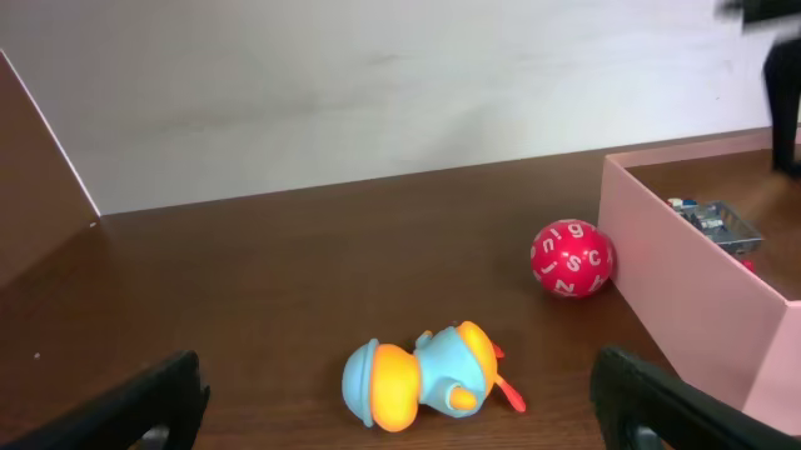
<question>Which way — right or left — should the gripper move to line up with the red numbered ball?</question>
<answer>right</answer>
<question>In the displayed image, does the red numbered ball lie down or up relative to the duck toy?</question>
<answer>up</answer>
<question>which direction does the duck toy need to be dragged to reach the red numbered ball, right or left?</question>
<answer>right</answer>
